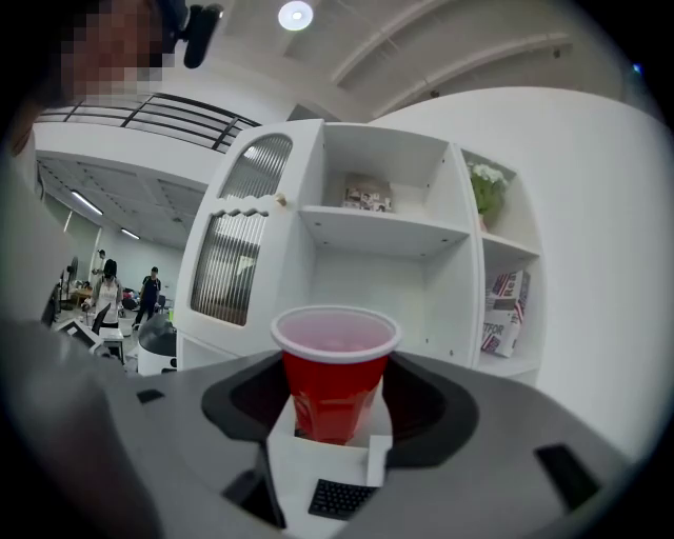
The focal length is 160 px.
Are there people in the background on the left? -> Yes, there are.
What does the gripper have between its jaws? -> It is holding a red plastic cup with a white rim.
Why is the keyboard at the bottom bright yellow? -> It isn't yellow; the keyboard is black.
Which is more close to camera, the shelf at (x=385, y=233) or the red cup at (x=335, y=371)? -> the red cup
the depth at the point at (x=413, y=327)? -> 49.0 cm
